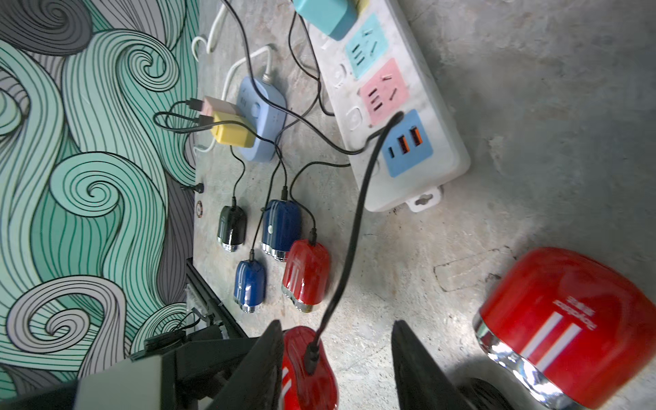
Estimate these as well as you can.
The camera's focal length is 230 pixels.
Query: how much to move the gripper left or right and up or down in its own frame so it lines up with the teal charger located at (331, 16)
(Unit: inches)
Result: Left by 0.1 inches, up by 5.0 inches.
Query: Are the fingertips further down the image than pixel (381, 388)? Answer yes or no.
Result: No.
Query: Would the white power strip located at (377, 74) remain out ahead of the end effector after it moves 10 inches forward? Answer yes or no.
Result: No.
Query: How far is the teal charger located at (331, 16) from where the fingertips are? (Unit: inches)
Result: About 7.8 inches.
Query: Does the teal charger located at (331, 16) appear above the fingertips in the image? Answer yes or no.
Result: Yes.
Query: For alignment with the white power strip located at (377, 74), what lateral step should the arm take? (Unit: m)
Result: Right by 0.031 meters.
